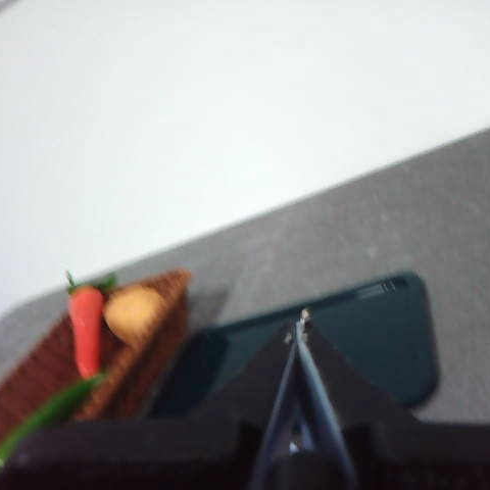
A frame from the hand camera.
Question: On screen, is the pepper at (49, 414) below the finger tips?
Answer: yes

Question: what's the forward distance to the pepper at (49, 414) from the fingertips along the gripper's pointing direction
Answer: 25.3 cm

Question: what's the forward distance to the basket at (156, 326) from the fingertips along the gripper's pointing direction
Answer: 30.0 cm

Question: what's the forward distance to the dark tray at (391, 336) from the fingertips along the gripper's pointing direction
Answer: 22.6 cm

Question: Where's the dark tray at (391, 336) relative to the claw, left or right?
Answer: right

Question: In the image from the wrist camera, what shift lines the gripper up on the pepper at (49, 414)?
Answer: left 24.0 cm, then down 24.5 cm

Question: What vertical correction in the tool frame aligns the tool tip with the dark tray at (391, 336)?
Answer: down 13.9 cm

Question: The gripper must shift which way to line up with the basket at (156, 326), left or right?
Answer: left

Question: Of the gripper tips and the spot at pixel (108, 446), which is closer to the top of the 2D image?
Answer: the gripper tips

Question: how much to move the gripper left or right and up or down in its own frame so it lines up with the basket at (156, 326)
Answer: left 14.2 cm, then down 17.4 cm

